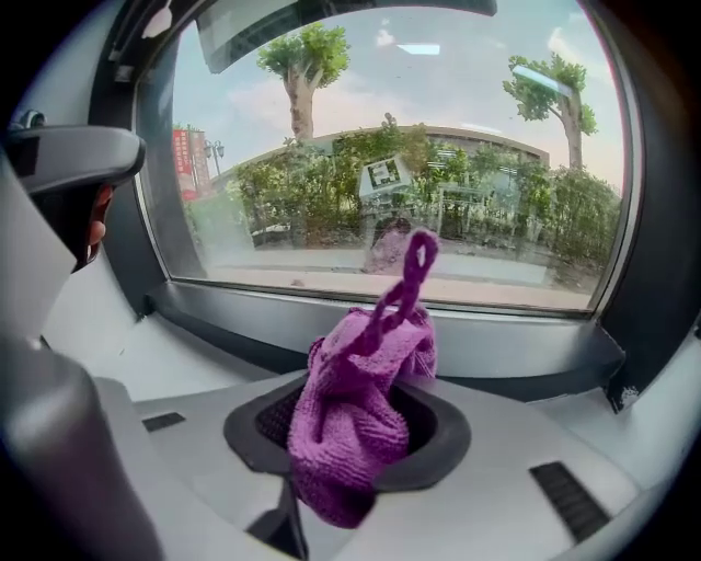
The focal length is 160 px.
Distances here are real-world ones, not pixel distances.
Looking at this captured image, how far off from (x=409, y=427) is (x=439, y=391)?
26mm

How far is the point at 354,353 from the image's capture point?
0.082 m

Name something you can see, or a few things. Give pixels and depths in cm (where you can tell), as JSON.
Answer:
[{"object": "cloth", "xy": [357, 422], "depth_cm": 6.4}, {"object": "frame rail", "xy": [328, 325]}]

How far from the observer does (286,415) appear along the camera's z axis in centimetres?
6.8

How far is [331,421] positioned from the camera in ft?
0.213

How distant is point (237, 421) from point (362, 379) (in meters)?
0.057

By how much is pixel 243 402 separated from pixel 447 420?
0.269 feet

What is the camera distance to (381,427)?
0.200 ft

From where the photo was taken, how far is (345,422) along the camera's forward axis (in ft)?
0.208

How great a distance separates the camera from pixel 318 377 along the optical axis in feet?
0.267

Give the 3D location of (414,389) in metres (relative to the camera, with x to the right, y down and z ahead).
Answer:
(0.031, 0.051, 0.070)

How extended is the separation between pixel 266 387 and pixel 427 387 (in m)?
0.081

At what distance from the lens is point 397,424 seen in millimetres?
62

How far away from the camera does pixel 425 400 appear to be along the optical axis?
0.061 m

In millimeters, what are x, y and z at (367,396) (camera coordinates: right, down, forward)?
(8, 56, 73)
